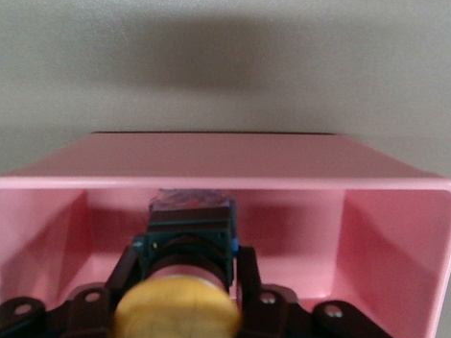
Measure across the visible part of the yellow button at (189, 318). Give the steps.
Real size: about 3.6 cm
Edge pixels: (113, 318), (240, 318)
Size in the image = 240 - 113 = 127 px
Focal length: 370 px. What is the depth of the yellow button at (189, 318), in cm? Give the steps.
Depth = focal length * real size / size in the image = 370 * 3.6 / 127 = 10.5 cm
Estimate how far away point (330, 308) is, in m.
0.11
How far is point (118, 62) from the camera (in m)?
0.17
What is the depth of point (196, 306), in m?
0.10
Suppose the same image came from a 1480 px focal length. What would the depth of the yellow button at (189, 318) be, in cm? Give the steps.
Depth = focal length * real size / size in the image = 1480 * 3.6 / 127 = 42.0 cm
